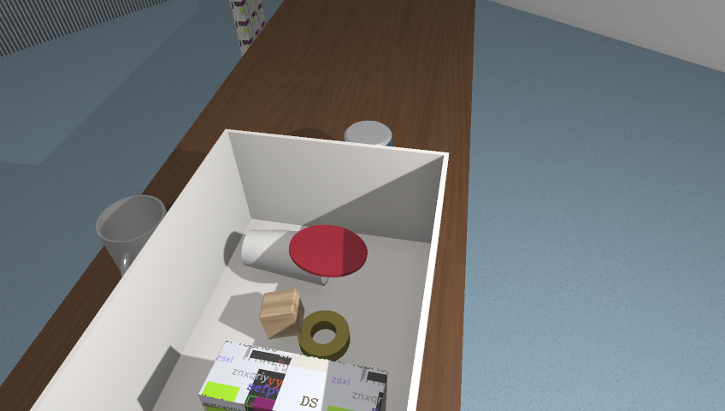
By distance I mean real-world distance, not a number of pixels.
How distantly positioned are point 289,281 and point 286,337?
8.8cm

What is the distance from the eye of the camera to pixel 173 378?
578 millimetres

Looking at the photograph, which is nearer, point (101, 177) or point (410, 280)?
point (410, 280)

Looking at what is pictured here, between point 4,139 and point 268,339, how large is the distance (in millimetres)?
2007

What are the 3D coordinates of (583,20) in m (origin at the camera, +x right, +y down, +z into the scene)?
(1.171, -0.980, 2.566)

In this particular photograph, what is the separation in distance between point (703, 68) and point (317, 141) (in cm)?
239.6

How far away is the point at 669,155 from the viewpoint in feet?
5.978

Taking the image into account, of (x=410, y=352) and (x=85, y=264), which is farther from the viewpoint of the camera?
(x=85, y=264)

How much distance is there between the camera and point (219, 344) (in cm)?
60.9

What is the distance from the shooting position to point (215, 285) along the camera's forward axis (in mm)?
670

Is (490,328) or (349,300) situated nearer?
(349,300)

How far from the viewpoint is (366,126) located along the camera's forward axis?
0.753m

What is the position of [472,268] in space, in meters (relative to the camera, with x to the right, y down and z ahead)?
(0.333, 0.191, 1.468)

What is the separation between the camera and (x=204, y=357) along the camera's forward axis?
23.51 inches

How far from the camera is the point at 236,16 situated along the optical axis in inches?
88.40

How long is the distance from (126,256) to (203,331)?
134mm

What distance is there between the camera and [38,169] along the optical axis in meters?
1.866
